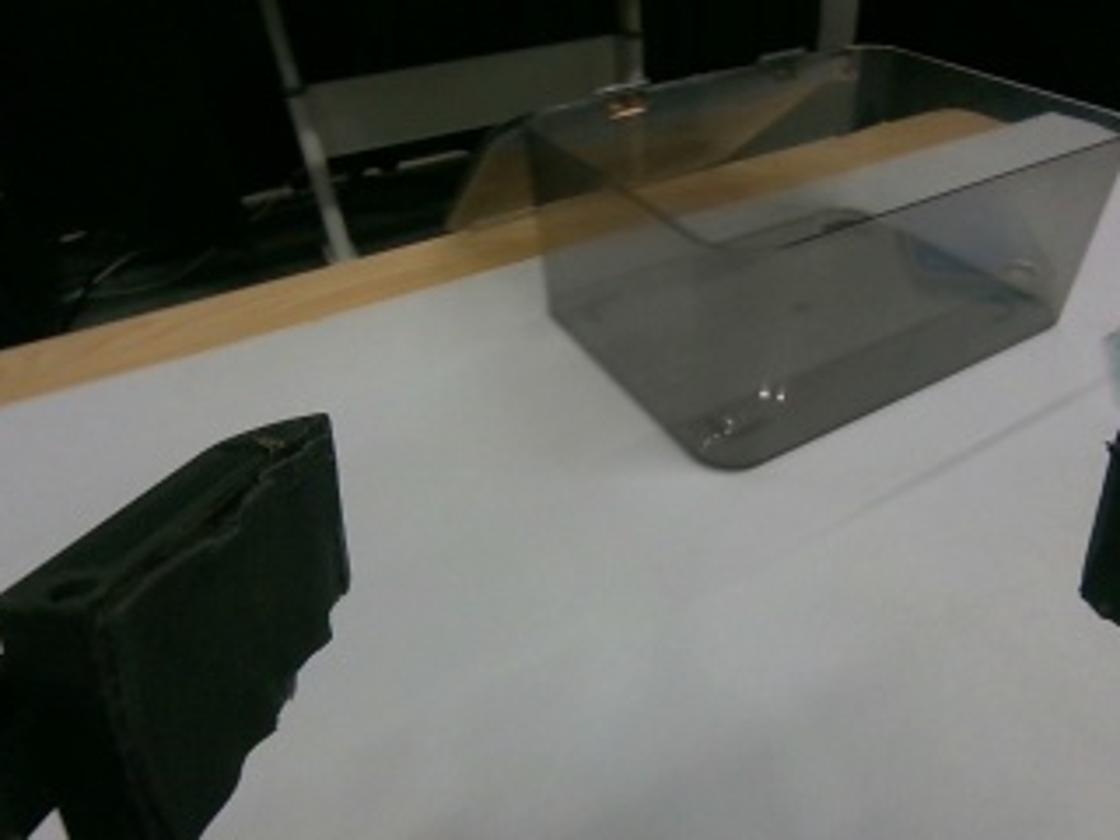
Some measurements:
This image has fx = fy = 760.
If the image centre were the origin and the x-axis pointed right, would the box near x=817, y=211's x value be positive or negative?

positive

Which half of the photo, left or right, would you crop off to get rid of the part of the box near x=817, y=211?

right

